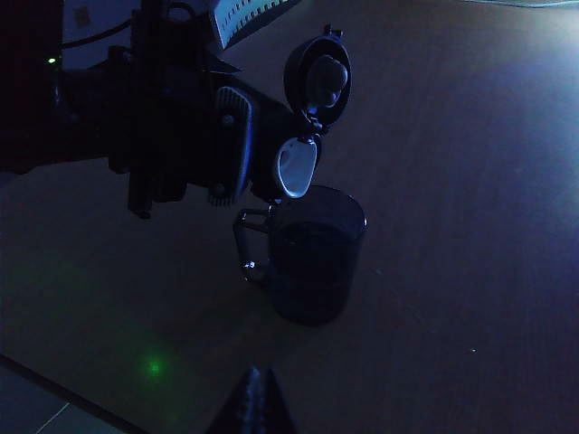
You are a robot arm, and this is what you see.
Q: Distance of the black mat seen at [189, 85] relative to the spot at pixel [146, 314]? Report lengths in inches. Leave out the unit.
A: No black mat in this image
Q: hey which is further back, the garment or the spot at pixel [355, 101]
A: No garment in this image
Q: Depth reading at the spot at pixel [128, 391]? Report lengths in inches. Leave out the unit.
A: 12.4
